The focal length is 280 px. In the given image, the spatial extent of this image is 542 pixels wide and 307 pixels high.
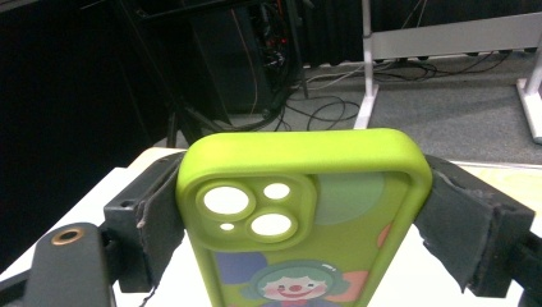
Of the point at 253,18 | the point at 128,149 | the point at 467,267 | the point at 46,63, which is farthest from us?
the point at 253,18

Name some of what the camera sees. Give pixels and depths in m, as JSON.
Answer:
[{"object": "phone case", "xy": [301, 216], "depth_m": 0.082}]

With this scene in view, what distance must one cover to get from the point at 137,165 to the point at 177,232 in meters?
0.590

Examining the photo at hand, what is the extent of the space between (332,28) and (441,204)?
215.2cm

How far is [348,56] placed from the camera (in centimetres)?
210.3

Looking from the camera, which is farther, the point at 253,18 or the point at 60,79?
the point at 253,18

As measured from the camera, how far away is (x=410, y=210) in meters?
0.083

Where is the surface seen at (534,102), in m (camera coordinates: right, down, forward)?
(1.252, -0.236, 1.308)

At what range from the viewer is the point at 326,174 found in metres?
0.075

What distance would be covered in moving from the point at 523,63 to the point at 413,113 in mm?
748

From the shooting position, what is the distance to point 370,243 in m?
0.093

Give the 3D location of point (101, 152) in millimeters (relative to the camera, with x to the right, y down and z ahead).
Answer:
(-757, 0, 1240)

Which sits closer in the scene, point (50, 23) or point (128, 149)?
point (50, 23)

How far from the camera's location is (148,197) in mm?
68

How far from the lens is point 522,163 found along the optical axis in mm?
1149

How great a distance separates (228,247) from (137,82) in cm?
154.4

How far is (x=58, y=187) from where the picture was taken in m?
1.056

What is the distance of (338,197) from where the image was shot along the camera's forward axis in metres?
0.080
